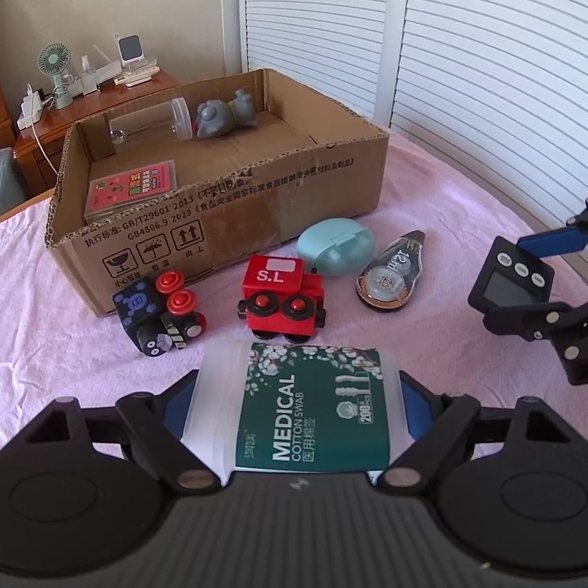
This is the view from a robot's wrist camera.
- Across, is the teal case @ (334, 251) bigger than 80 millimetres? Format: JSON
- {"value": false}
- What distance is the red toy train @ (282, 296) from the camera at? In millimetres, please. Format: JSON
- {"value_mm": 211}
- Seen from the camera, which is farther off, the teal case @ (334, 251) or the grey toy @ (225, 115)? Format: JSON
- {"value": "grey toy"}
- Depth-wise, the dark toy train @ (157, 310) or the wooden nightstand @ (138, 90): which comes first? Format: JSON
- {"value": "dark toy train"}
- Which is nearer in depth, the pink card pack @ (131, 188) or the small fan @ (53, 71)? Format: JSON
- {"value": "pink card pack"}
